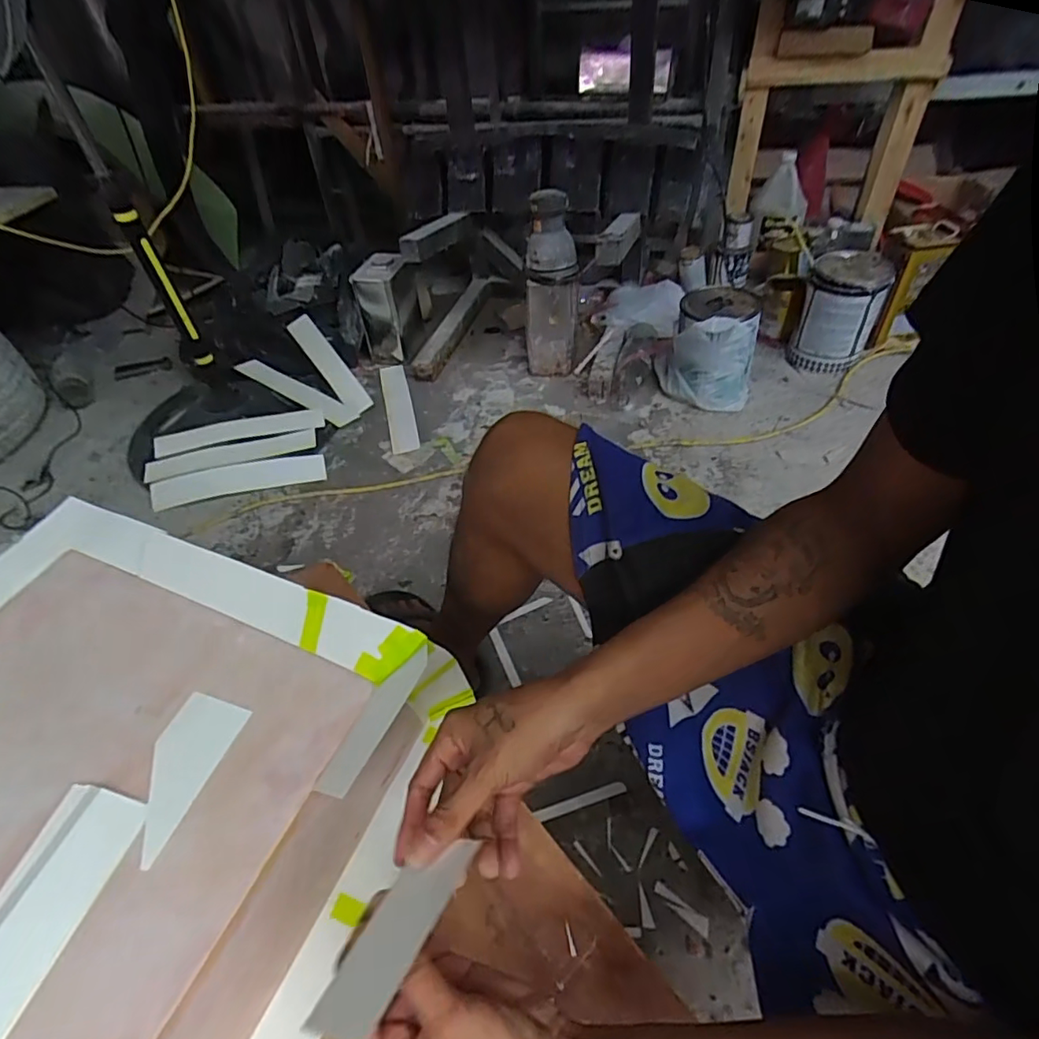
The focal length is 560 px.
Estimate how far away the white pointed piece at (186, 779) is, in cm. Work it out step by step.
Edges: (245, 709), (140, 868)
Physical size ≈ 14.2 cm
Size in pixels = sqrt((245 - 140)^2 + (868 - 709)^2) = 191 px
Distance = focal length * physical size / size in pixels = 560 * 14.2 / 191 = 41.6 cm
